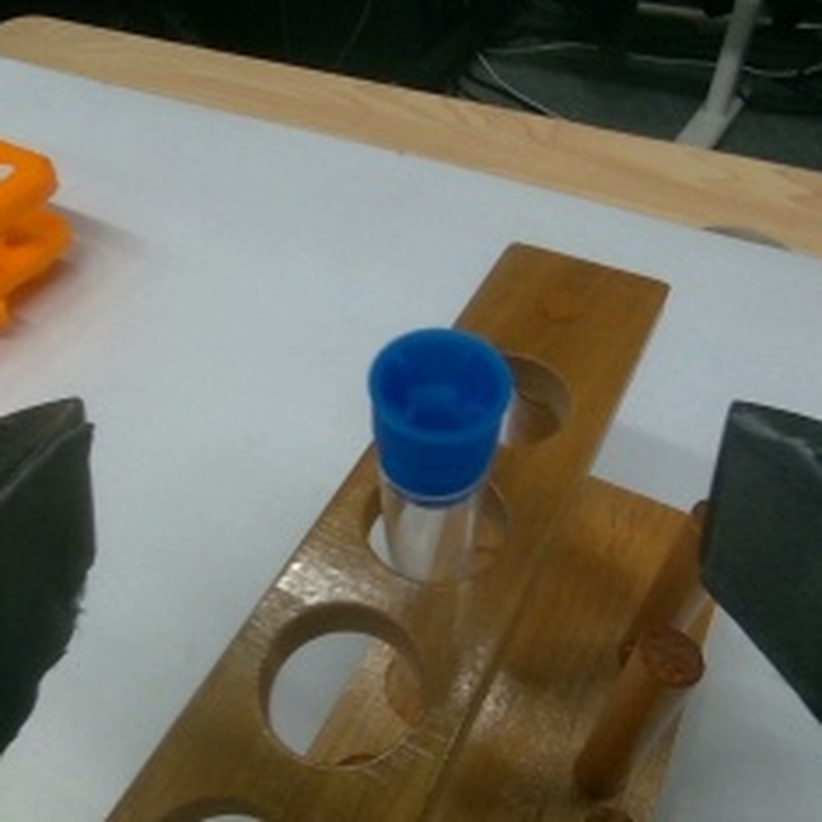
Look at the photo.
**Question:** Regarding the picture, is the blue cap located at (438, 376) down or up from the wooden tube rack located at (459, 725)?
**Answer:** Up

**Question:** Is the blue cap located at (438, 376) too wide to fit between the fingers when they open to 37mm?
**Answer:** No

